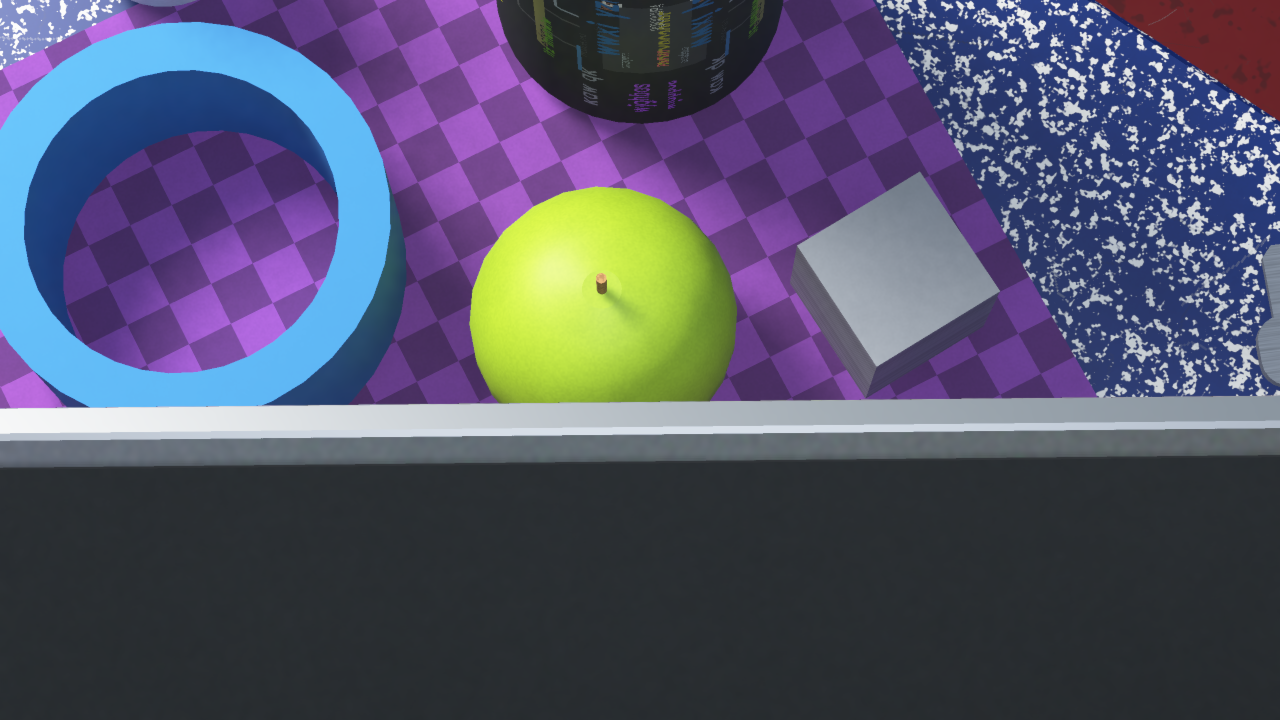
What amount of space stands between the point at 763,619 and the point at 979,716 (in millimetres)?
59

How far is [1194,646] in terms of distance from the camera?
58.9 cm

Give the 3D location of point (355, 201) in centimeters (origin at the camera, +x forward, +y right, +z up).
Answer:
(69.0, -6.9, 3.8)

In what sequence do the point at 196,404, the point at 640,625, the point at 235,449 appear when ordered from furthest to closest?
the point at 196,404 → the point at 640,625 → the point at 235,449

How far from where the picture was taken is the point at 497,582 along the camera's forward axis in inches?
22.46

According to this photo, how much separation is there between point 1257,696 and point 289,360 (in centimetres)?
23.8

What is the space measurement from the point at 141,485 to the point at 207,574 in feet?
0.098

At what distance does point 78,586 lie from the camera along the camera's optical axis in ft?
1.871

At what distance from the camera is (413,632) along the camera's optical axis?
583 millimetres

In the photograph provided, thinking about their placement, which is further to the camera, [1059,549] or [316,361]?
[316,361]

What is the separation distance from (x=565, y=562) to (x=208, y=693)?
8.8 centimetres

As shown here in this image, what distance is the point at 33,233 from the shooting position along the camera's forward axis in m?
0.700

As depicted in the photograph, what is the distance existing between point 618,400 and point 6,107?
0.190m

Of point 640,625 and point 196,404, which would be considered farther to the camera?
point 196,404

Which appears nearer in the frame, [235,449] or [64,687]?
[235,449]

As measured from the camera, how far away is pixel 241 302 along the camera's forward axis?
734 mm

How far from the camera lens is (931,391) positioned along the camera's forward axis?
729 mm

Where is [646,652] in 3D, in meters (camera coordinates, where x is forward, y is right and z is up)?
(0.589, 0.001, -0.060)

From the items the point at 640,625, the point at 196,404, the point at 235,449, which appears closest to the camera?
the point at 235,449

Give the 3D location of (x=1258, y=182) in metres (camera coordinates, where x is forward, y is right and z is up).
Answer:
(0.743, 0.161, 0.046)

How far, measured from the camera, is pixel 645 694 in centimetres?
60.0

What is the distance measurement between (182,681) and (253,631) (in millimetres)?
24

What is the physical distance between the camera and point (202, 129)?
74.3 cm
